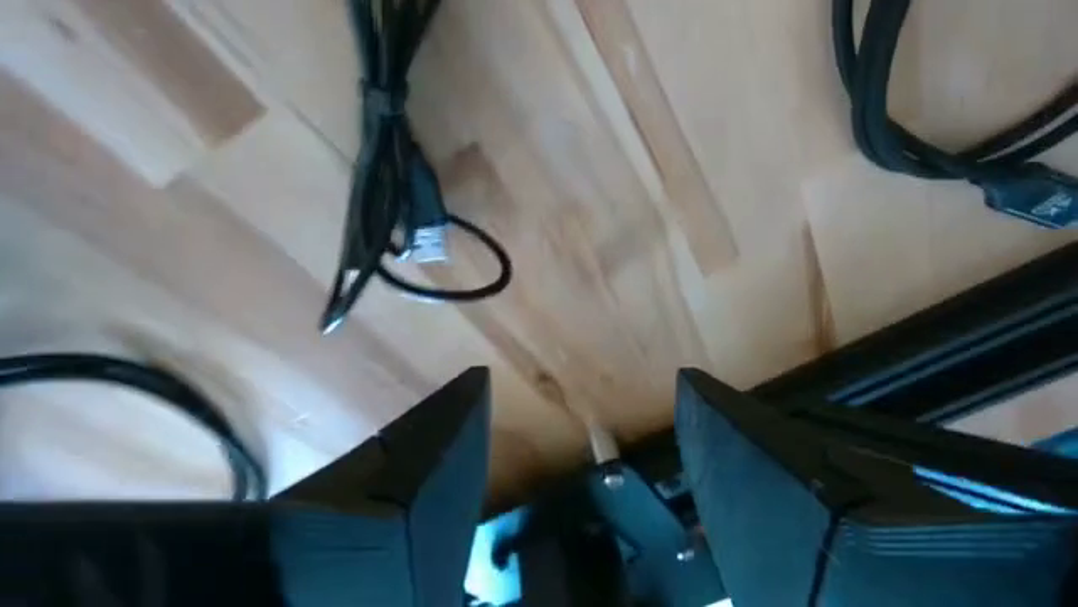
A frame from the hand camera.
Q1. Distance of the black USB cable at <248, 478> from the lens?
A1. 25.0 cm

